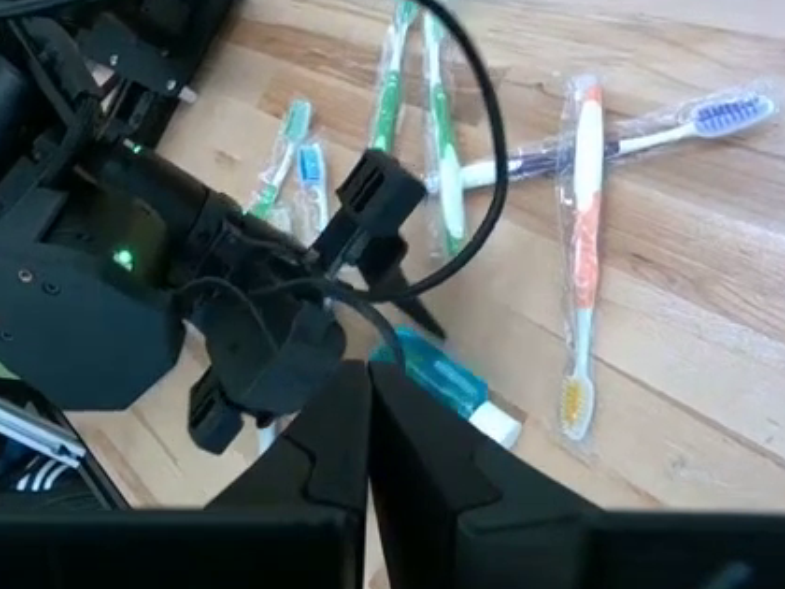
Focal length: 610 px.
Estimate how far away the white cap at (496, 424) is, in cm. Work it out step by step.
Physical size ≈ 2.4 cm
Edges: (476, 411), (516, 438)
Size in pixels = √((516 − 476)² + (438 − 411)²) = 48 px
Distance = focal length × physical size / size in pixels = 610 × 2.4 / 48 = 30.5 cm
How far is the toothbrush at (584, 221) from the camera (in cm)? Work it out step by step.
Physical size ≈ 18.7 cm
Edges: (576, 440), (590, 83)
Size in pixels = √((590 − 576)² + (440 − 83)²) = 357 px
Distance = focal length × physical size / size in pixels = 610 × 18.7 / 357 = 32.0 cm
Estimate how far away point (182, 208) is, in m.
0.28
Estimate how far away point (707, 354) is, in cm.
27.7
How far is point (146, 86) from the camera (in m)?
0.54
